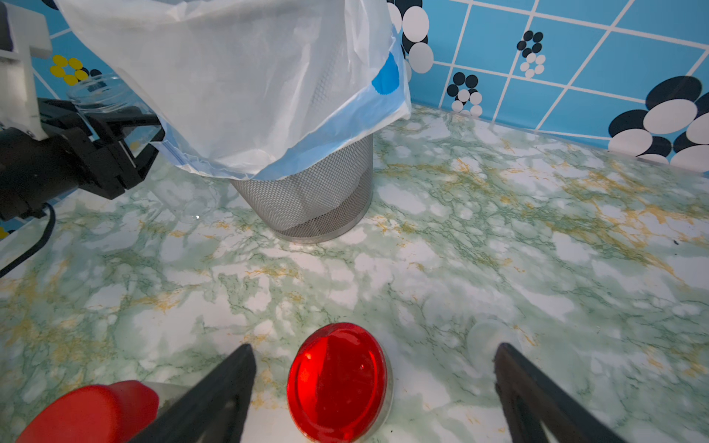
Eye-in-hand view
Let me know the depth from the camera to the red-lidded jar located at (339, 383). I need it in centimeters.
15.3 cm
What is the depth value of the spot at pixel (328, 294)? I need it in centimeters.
32.2 cm
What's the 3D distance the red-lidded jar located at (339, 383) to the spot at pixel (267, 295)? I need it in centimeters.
20.7 cm
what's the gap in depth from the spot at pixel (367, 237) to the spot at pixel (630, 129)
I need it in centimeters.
6.8 cm
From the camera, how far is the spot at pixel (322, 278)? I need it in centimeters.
33.5 cm
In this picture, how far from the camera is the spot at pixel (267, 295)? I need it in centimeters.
32.5 cm
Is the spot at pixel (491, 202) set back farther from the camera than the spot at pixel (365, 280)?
yes
